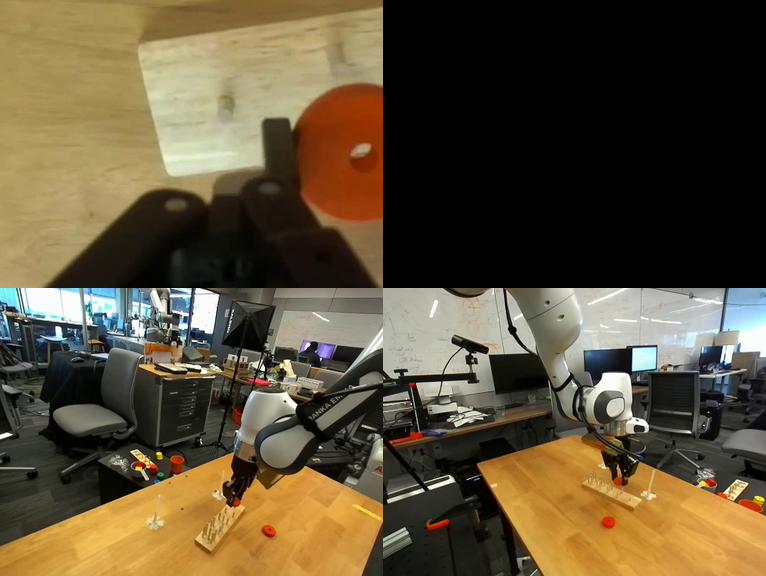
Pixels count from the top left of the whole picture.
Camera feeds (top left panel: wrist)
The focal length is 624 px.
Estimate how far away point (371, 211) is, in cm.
16.0
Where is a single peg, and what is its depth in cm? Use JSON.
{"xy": [225, 108], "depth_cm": 22.0}
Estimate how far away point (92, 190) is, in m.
0.249
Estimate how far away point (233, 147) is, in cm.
23.0
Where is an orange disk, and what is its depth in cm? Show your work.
Position in the image: (338, 152)
Edges: (361, 83), (367, 220)
Apparent size = √((367 - 361)² + (220 - 83)²) = 137 px
Physical size ≈ 3.5 cm
Distance from the camera = focal length × physical size / apparent size = 624 × 3.5 / 137 = 15.9 cm
